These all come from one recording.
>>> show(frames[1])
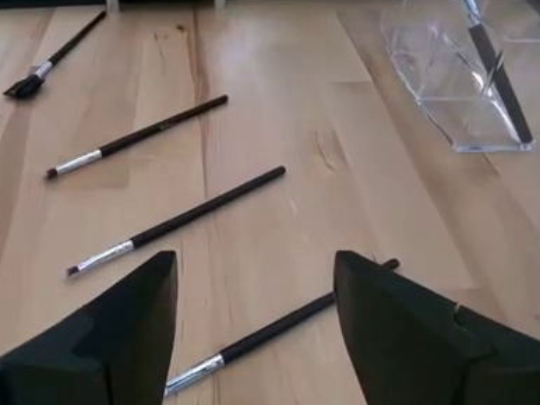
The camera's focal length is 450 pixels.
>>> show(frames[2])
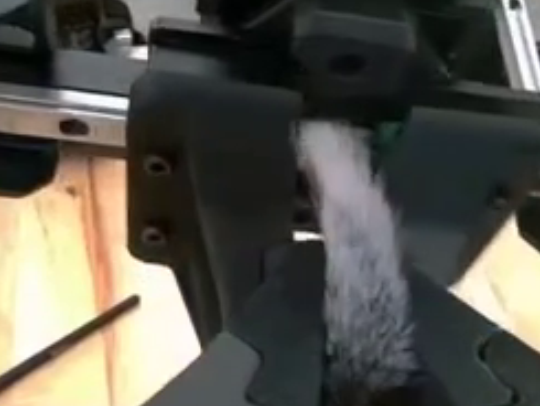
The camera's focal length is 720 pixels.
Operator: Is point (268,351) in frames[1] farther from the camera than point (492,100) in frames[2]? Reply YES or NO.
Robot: YES
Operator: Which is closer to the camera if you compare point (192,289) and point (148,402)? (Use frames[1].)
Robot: Point (148,402)
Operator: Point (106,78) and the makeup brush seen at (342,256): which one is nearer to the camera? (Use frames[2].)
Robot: The makeup brush seen at (342,256)
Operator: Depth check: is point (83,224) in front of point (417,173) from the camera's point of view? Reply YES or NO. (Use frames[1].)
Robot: YES
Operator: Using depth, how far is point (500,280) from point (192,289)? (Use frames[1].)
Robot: 15.5 centimeters
